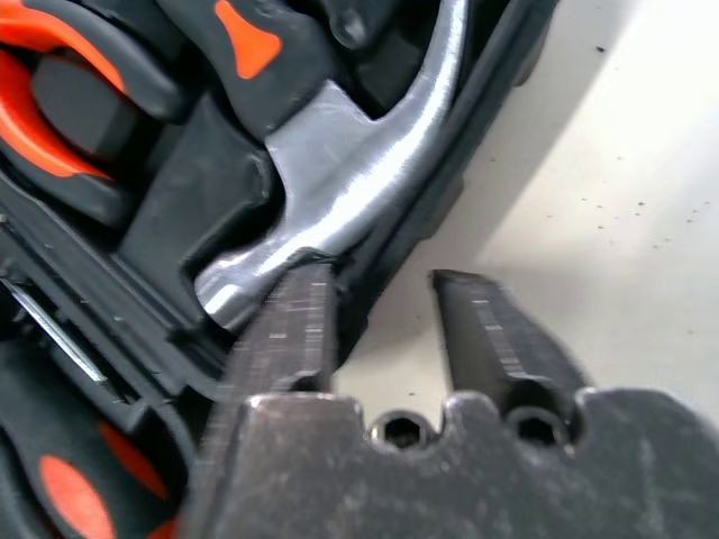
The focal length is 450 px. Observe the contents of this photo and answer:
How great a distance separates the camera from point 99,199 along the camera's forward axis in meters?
0.103

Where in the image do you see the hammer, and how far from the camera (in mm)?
(360, 168), 90 mm

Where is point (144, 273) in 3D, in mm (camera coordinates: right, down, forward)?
(-50, 1, 106)

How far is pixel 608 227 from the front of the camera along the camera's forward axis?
0.378 ft

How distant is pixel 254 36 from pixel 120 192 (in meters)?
0.048

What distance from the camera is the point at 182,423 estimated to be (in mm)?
108

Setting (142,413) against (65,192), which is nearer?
(65,192)

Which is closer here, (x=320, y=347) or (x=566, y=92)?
(x=320, y=347)

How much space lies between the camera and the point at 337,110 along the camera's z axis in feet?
0.289

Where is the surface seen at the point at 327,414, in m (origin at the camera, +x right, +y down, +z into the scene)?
(-0.003, 0.016, 0.048)

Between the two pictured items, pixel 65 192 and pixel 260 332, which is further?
pixel 65 192

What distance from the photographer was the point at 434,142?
0.290 ft

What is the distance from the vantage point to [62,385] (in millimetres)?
141

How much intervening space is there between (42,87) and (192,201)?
0.152ft

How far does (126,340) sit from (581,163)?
125mm

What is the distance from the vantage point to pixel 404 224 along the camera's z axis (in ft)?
0.297

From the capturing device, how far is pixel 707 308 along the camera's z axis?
10.9cm

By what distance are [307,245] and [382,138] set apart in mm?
27
